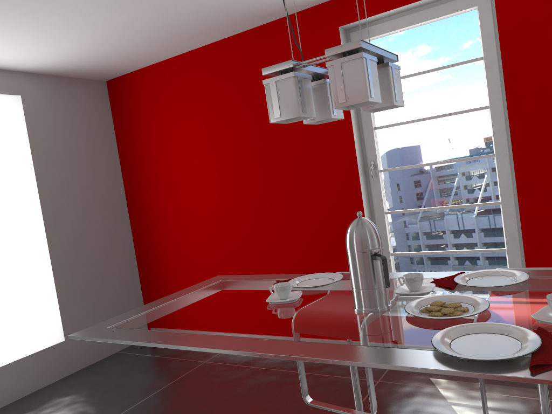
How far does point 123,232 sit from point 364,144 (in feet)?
8.43

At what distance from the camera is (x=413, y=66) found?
3.27m

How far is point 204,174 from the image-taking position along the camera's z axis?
4.21 metres

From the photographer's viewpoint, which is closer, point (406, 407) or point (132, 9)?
point (406, 407)

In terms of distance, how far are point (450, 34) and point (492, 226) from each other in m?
1.28

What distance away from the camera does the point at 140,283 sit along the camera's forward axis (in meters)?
4.84

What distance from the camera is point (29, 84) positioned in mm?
4050

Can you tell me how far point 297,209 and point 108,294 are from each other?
207cm

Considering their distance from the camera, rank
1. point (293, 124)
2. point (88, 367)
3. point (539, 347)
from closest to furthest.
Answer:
point (539, 347), point (293, 124), point (88, 367)

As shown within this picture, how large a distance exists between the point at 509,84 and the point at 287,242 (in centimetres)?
193

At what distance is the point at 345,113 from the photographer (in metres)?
3.44

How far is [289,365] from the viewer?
3.62 meters

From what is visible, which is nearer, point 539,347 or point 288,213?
point 539,347

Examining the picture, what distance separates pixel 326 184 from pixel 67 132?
2.42 meters

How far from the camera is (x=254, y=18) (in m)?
3.52

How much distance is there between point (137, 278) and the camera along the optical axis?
4.82 metres

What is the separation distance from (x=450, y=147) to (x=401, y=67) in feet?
2.14

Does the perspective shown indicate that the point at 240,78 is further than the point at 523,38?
Yes

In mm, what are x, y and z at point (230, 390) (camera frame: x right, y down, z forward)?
(-313, 1277, 3326)

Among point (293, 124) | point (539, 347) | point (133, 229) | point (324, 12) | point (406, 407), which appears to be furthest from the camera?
point (133, 229)

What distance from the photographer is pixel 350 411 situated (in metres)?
2.22

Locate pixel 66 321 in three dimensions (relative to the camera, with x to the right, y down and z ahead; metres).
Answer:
(-1.81, 0.99, 4.13)

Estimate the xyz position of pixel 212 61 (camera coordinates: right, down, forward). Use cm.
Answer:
(-53, -122, 400)
